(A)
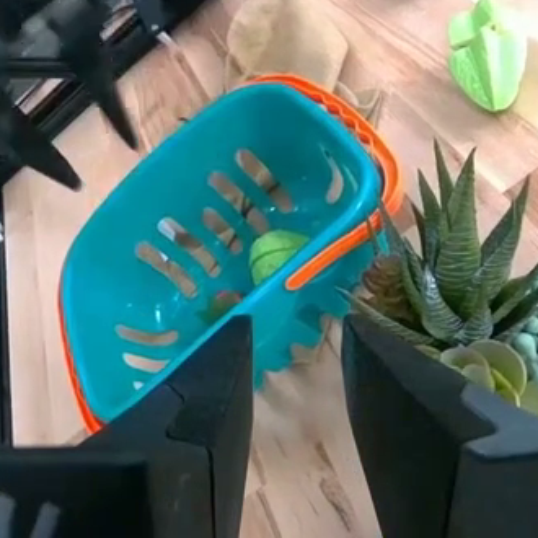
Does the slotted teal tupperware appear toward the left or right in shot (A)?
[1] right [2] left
2
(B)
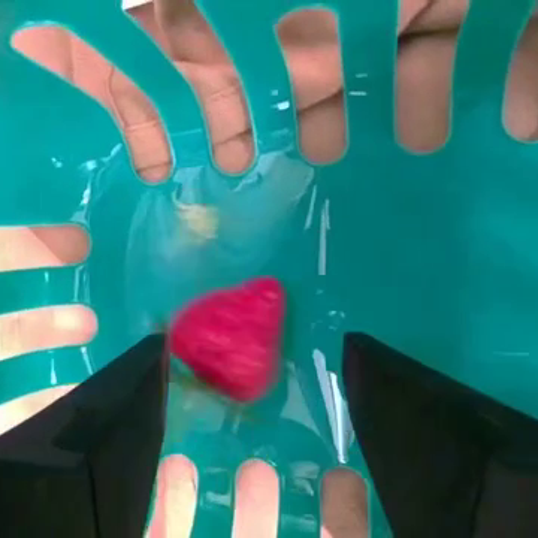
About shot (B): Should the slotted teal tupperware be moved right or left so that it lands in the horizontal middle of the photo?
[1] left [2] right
1
